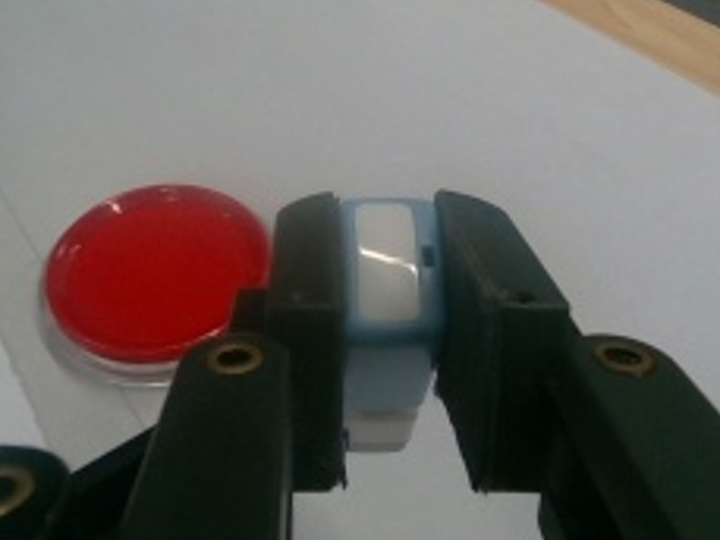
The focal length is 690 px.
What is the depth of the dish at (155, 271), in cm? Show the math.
Physical size ≈ 7.6 cm
Edge pixels: (69, 350), (229, 199)
Size in the image = √((229 − 69)² + (350 − 199)²) = 220 px
Distance from the camera = focal length × physical size ÷ size in the image = 690 × 7.6 ÷ 220 = 23.8 cm
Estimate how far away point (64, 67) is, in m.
0.336
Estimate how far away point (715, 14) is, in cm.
148.4
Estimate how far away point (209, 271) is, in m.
0.232
